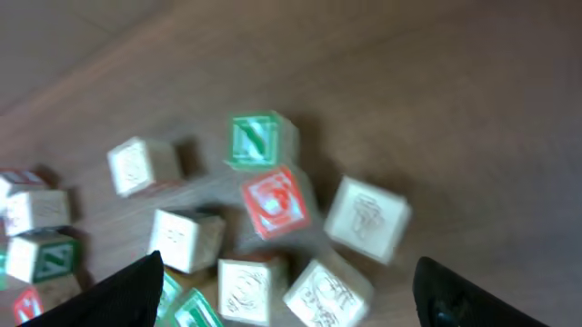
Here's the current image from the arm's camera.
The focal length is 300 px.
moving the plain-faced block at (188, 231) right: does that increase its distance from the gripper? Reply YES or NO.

NO.

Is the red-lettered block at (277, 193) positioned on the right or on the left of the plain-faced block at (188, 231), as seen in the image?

right

